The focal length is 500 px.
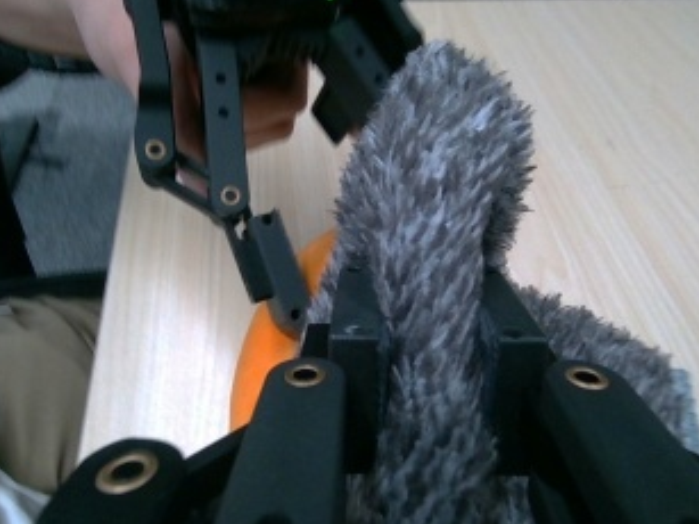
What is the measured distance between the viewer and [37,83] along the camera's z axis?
146.0 cm

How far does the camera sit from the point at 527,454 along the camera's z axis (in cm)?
7.1

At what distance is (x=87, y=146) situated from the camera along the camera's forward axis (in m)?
1.30

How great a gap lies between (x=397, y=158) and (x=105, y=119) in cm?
149.9

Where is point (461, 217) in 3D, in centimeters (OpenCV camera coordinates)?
(1.8, -0.7, 7.9)

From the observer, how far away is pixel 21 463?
299mm

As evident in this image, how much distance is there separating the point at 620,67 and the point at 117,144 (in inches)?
48.57

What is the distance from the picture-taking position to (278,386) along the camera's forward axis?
66 mm

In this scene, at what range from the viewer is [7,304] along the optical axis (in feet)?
1.23

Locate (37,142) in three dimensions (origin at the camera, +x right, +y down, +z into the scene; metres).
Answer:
(-0.812, -0.312, 1.310)

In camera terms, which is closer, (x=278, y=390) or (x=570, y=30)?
(x=278, y=390)

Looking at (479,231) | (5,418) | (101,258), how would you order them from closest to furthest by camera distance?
(479,231) → (5,418) → (101,258)

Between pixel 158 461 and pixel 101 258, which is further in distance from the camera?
pixel 101 258

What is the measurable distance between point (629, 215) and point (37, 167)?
135.6cm

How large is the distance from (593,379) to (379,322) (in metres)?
0.03

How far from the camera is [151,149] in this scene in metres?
0.14

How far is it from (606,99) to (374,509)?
422 mm

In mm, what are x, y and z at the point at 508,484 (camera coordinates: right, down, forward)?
(24, 34, 74)

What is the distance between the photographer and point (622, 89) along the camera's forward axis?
0.41 metres

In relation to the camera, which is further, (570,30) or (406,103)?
(570,30)

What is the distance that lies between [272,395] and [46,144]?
1497 mm

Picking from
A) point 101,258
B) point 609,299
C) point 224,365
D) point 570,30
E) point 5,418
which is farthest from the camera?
point 101,258

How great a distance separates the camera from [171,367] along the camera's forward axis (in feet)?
0.80
